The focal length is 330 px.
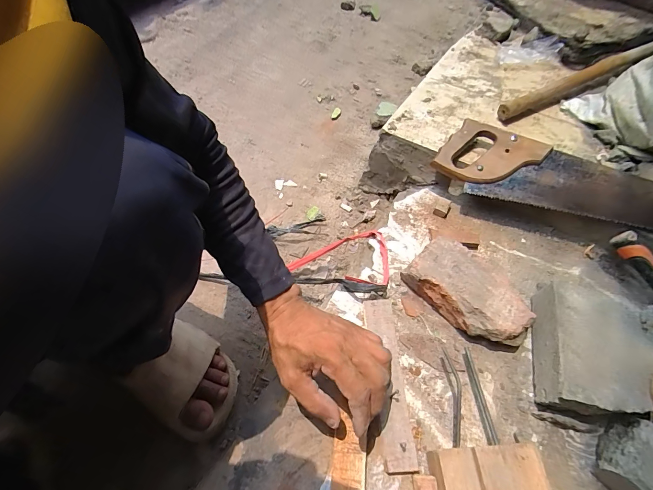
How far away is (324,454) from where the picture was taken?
0.381 metres

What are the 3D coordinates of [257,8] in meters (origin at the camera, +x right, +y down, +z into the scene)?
(-0.236, -0.811, 1.150)

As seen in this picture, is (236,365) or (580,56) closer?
(236,365)

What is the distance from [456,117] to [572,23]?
50.6 cm

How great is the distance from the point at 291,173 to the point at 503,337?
52.8cm

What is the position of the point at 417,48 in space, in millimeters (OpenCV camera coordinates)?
(295, -636, 1084)

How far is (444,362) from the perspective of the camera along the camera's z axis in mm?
434

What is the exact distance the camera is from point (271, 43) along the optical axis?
102.7 cm

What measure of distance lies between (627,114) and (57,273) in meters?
0.805

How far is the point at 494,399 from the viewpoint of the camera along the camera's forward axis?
416 millimetres

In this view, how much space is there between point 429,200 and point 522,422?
34.0cm

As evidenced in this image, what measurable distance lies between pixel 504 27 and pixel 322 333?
3.011 ft

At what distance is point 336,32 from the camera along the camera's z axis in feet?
3.512

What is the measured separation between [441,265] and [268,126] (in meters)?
0.591

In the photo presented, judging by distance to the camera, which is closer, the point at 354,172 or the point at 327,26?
the point at 354,172

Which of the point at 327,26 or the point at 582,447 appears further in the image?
the point at 327,26

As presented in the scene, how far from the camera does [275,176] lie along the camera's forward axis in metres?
0.751

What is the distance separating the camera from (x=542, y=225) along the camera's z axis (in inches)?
21.45

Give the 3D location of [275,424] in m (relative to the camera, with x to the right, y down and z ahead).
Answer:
(-0.059, 0.211, 0.395)

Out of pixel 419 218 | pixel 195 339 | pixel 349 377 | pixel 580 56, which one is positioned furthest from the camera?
pixel 580 56

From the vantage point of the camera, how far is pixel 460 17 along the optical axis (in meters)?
1.289

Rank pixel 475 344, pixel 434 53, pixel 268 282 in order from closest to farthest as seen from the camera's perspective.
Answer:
pixel 268 282 → pixel 475 344 → pixel 434 53

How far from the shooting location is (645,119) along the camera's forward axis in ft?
1.735
